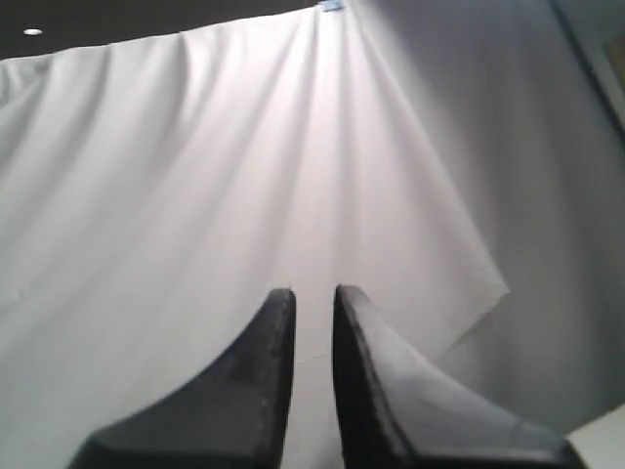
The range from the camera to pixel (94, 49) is 80.3 cm.
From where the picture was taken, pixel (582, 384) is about 104.6 cm away.
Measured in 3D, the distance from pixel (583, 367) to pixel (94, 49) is 115.4 cm.
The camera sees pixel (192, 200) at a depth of 78.8 cm.
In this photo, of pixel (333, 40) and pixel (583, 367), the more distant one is pixel (583, 367).
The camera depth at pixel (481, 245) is 99.6 cm.
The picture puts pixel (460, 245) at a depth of 99.0 cm.
